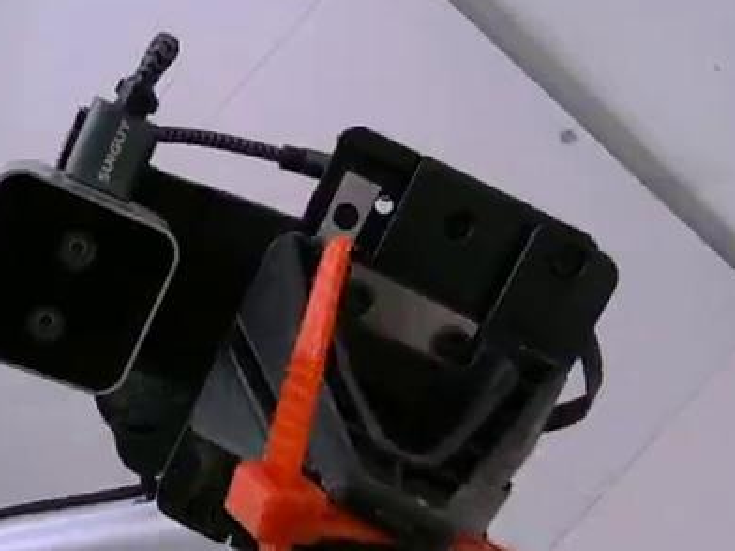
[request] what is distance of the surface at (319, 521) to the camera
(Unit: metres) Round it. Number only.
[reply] 0.08
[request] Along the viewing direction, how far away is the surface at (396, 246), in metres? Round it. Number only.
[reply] 0.16
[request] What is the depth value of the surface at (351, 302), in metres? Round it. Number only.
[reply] 0.14
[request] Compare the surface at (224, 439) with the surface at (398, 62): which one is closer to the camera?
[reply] surface at (224, 439)
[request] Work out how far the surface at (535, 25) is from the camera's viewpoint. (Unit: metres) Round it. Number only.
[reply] 0.84
